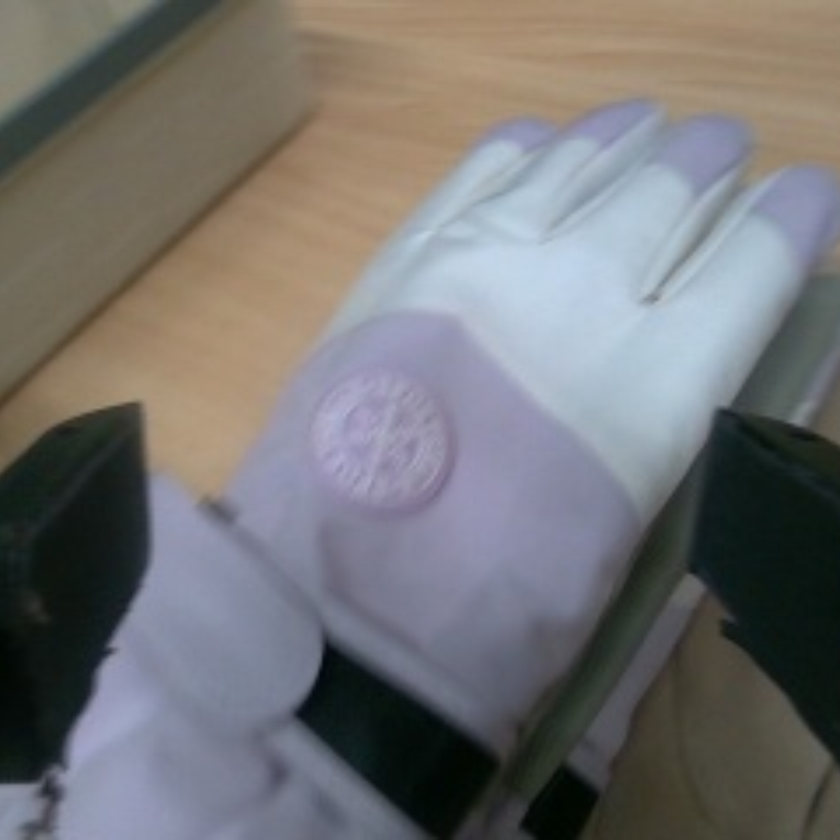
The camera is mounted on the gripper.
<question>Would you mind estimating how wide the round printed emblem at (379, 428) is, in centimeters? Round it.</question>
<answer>Looks like 3 cm.</answer>
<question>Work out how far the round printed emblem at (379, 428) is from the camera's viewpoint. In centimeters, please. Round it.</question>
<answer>It's 15 cm away.</answer>
